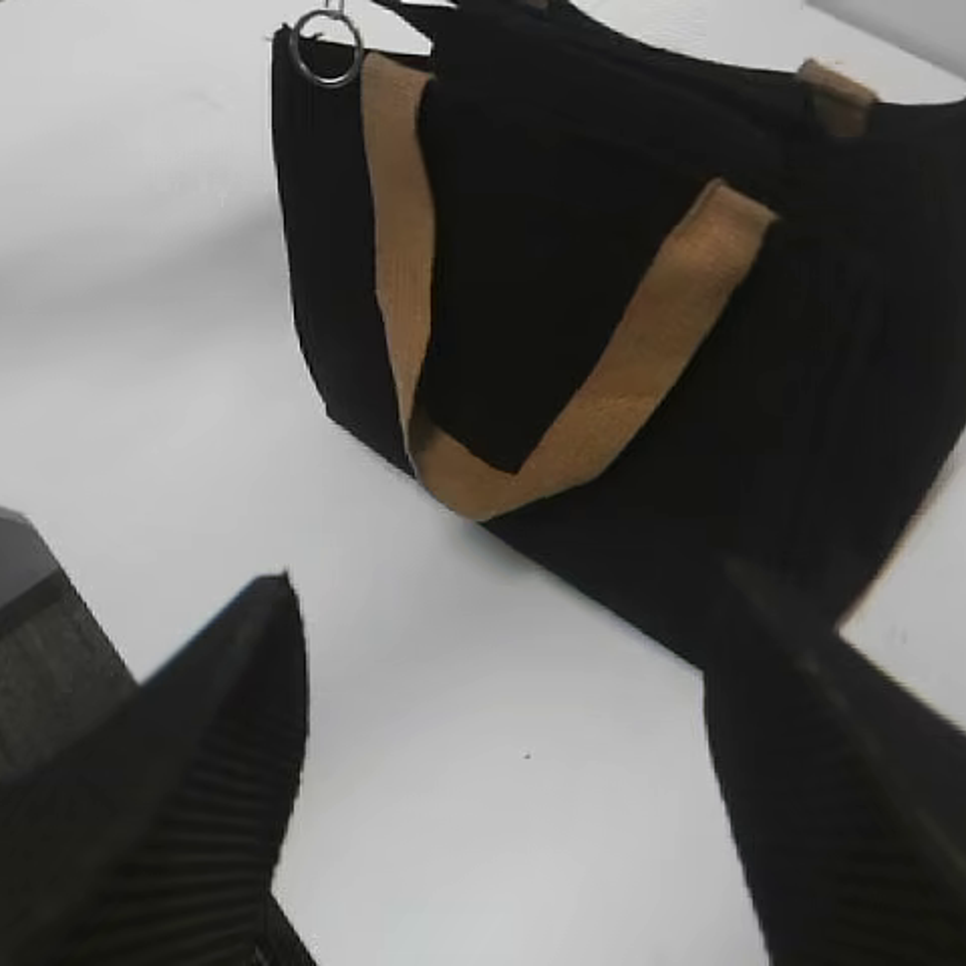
lateral delta fingertips to the bag at (554, 242)
Give it in inches. Right: 0.8 inches
Quick check: fingertips to the bag at (554, 242), along the approach axis, how far in inches? 8.9 inches
